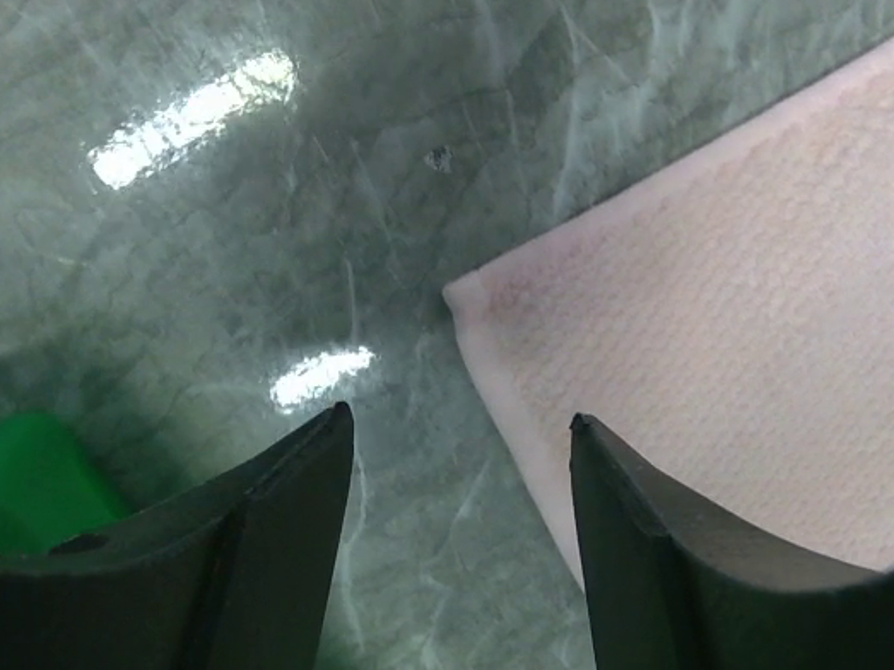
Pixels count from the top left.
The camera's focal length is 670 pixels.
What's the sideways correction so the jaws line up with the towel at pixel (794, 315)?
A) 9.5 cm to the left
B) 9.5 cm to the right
B
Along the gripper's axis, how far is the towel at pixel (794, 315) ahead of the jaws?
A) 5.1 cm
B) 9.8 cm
A
